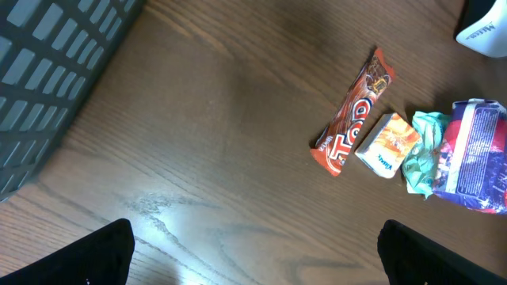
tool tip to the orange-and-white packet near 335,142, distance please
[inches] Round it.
10 in
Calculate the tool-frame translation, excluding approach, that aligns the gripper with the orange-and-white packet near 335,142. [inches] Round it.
right 4 in and down 3 in
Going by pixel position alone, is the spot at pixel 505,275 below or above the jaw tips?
below
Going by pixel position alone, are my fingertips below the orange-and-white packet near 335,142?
yes
